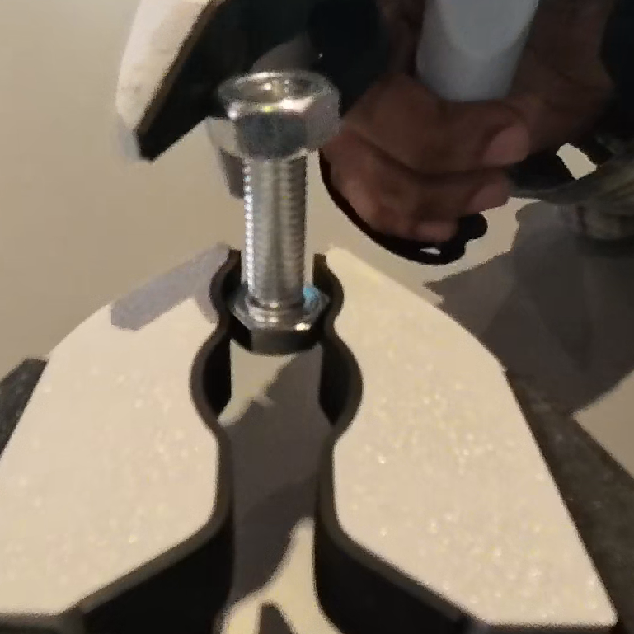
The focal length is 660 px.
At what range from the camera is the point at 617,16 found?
0.154 m

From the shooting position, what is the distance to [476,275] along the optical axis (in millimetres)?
323

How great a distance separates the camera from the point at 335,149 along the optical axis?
8.24 inches

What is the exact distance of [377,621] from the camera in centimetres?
7.2

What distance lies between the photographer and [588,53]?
0.185 m
